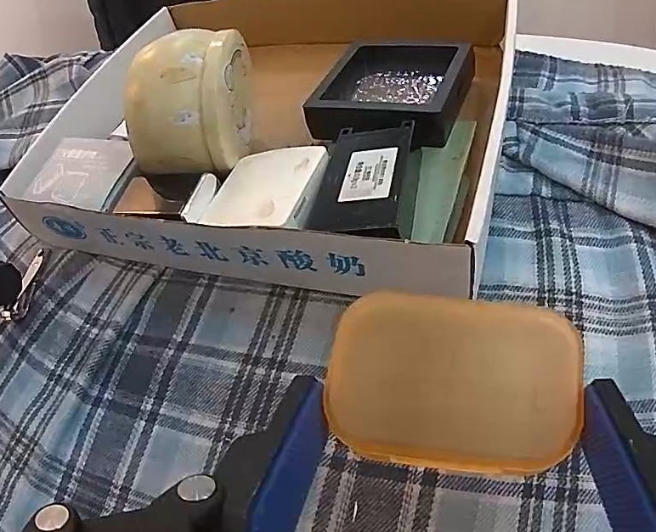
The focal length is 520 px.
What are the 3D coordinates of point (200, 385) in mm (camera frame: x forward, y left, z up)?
(188, 49, -44)

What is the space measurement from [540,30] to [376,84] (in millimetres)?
1485

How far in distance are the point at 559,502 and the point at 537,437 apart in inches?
1.99

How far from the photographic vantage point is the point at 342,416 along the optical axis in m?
0.112

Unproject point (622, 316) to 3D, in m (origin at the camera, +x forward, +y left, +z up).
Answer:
(0.166, -0.105, -0.019)

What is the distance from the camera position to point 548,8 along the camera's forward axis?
1361 millimetres

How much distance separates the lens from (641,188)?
192 millimetres

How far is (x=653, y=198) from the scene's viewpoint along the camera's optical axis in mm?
187

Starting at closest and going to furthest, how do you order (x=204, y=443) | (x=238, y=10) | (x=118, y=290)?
(x=204, y=443)
(x=118, y=290)
(x=238, y=10)

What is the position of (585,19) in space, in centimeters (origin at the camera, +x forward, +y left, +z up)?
(132.8, -75.5, 76.6)

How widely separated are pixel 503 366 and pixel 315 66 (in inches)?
9.58

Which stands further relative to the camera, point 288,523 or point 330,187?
point 330,187

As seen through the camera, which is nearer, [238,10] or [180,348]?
[180,348]

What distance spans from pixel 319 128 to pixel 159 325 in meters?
0.116

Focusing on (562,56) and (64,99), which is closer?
(562,56)

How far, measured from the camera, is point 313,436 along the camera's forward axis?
10.2 cm

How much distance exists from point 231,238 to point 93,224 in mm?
75

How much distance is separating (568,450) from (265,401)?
0.353 feet

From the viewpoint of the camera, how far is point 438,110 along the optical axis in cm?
21.2

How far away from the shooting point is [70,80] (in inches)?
13.16

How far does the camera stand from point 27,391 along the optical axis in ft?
0.663

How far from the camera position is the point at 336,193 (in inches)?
7.60

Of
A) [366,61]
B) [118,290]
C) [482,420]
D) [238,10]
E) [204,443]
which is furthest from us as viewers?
[238,10]
